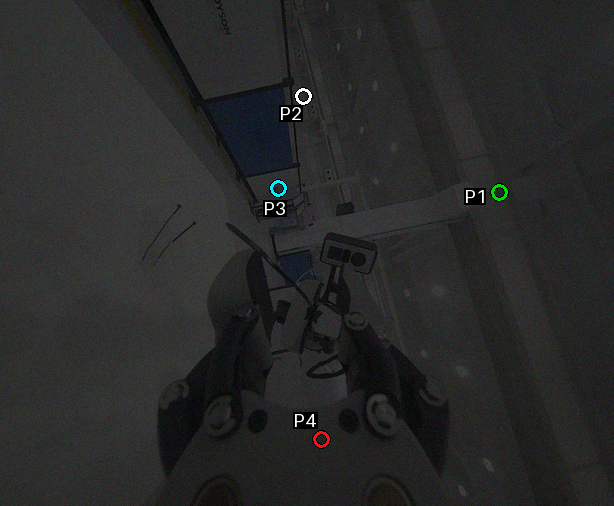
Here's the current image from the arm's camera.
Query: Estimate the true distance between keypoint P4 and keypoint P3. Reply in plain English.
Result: About 3.02 m.
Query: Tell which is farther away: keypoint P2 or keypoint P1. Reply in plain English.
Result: Keypoint P2 is the farther one.
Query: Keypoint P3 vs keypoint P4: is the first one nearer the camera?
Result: no
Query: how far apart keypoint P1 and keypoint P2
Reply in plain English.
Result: Best guess: 4.14 m.
